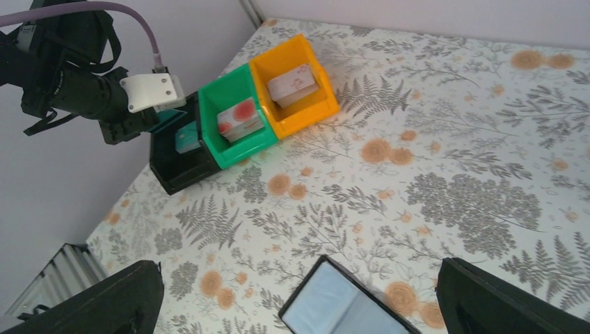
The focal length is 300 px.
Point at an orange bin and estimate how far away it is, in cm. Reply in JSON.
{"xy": [316, 107], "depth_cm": 51.5}
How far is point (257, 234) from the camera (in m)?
0.492
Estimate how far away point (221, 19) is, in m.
0.749
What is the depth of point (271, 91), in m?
0.584
